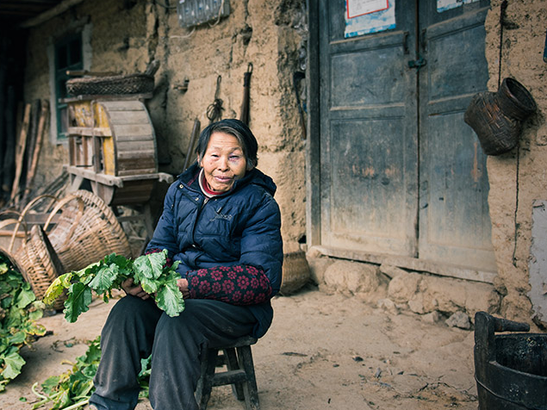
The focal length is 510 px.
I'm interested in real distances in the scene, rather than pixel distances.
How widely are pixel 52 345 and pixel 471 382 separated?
2.55 metres

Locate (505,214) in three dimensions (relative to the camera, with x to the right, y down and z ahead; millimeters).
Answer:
(1352, 46, 3211)

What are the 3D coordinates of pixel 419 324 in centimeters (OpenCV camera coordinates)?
(98, 80, 367)

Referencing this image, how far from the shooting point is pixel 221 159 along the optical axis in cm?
223

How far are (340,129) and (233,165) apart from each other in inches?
90.9

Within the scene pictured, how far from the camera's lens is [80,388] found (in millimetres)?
2644

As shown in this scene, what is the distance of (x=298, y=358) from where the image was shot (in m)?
3.19

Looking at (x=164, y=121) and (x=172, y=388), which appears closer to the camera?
(x=172, y=388)

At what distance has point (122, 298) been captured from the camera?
220cm

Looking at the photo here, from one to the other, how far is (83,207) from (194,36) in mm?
2146

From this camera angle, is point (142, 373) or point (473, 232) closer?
point (142, 373)

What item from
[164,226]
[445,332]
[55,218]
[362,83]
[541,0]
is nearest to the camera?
[164,226]

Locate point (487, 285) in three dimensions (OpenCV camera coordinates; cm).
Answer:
(137, 51, 355)

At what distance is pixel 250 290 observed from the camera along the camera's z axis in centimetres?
210

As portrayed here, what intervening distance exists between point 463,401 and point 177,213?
5.56 feet

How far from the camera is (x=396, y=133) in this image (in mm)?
4056

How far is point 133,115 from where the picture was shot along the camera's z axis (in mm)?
4826

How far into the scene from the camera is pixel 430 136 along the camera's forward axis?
3.87 metres

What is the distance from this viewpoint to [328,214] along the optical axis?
4.55m

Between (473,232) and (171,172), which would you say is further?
(171,172)

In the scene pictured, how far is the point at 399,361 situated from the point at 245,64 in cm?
275

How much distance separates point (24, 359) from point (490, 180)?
302 cm

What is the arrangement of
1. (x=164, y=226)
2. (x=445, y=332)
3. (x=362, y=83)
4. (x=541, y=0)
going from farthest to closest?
(x=362, y=83), (x=445, y=332), (x=541, y=0), (x=164, y=226)
